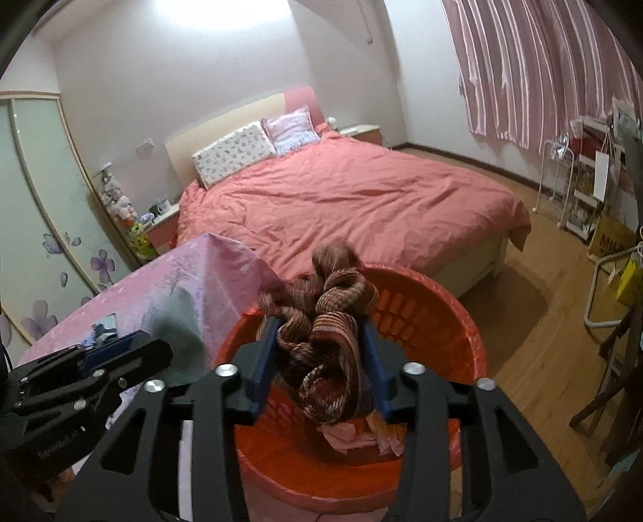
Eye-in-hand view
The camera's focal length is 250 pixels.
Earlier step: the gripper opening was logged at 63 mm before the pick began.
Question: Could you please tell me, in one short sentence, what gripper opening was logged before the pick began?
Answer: The logged gripper opening was 63 mm.

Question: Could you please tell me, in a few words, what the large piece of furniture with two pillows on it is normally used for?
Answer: Sleeping and resting

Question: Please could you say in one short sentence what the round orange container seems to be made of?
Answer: It seems to be made of plastic.

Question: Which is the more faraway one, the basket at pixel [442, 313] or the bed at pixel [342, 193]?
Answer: bed

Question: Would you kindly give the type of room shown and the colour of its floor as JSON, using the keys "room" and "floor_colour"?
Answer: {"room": "bedroom", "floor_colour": "brown"}

